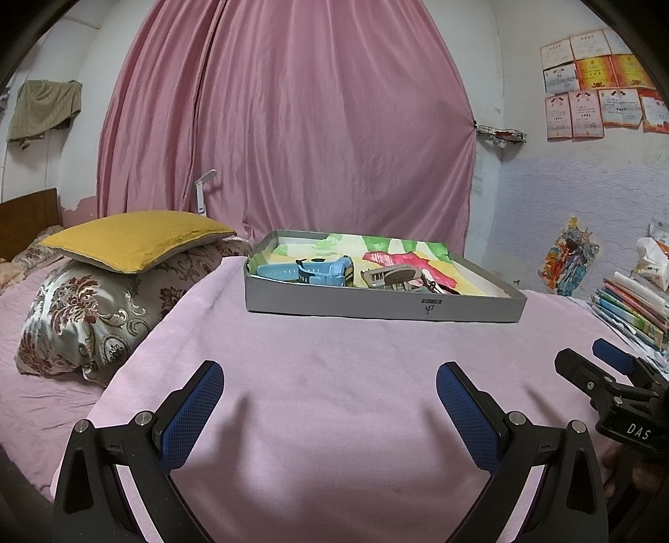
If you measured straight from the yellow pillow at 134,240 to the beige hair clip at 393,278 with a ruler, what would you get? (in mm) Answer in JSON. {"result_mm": 497}
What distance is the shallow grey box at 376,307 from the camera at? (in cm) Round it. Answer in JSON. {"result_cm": 24}
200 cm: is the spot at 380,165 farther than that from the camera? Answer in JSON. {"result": false}
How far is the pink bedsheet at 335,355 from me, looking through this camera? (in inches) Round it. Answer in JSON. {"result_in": 8}
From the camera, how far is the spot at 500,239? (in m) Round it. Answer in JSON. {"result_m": 1.30}
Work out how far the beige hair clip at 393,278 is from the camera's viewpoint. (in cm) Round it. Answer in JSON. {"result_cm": 25}
